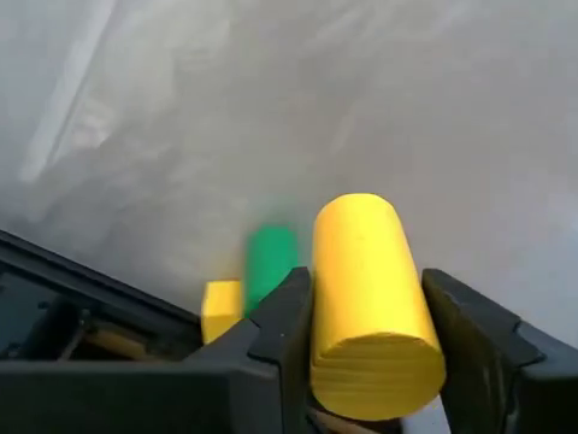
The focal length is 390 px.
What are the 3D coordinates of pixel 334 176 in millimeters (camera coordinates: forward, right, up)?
(216, 25, 22)

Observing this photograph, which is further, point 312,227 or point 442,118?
point 312,227

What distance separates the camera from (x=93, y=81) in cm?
18.5

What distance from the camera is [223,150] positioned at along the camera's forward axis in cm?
20.4

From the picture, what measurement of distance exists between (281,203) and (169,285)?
8.6 cm

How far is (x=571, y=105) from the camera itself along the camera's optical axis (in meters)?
0.206

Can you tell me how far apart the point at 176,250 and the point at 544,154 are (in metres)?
0.223

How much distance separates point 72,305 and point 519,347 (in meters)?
0.211

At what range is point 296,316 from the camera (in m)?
0.076

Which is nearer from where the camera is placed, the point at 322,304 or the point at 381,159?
the point at 322,304

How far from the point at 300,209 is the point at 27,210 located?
14.3 centimetres

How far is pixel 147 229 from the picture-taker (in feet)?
0.729

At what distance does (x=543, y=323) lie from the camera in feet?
0.922

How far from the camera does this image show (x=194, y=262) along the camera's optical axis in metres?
0.235

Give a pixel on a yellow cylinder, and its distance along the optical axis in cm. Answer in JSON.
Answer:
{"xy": [371, 306], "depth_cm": 8.2}

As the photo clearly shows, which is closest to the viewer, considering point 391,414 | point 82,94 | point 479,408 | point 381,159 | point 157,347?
point 479,408

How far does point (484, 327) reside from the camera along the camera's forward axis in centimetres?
6.7

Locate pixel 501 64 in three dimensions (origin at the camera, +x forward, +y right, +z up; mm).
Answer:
(193, 110, 79)
